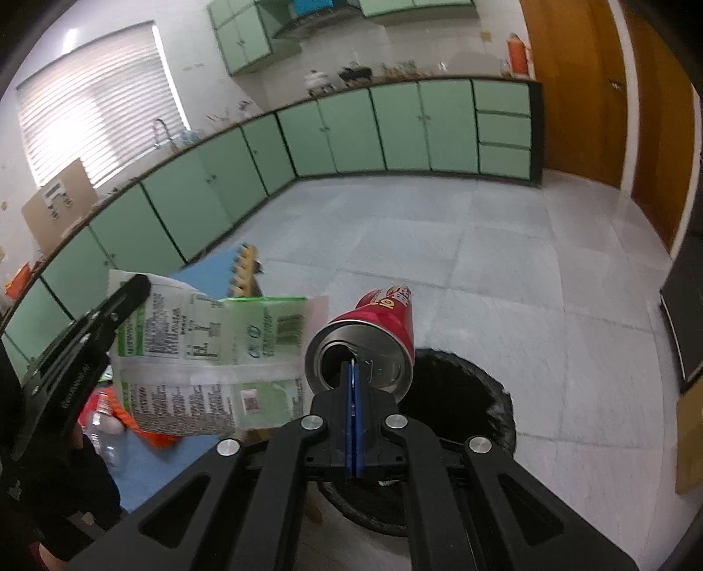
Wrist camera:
Find the distance between the green-and-white wrapper at pixel [211, 352] and the camera. Give it in inches. Just the number.
6.5

Estimate the camera's range to pixel [417, 86]. Give it in inches. Just the number.
52.8

What is the Euclidean distance between pixel [454, 183] and the red can at pixel [382, 321] in inches? Just the number.
73.7

i need the depth for the black bin at pixel [479, 395]
Give it in inches. Just the number.
16.5

Find the distance between the red can at pixel [382, 321] and the camera. Give it in inches. Just the number.
4.9

